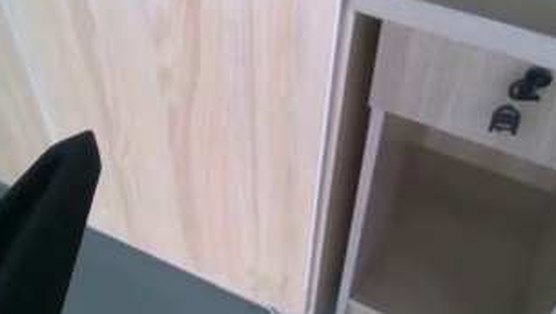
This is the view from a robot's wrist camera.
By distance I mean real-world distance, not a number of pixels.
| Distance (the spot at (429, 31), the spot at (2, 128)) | 76 centimeters |
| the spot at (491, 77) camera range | 54 centimeters |
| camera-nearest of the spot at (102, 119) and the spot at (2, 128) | The spot at (102, 119) |
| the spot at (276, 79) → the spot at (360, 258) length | 37 centimeters |
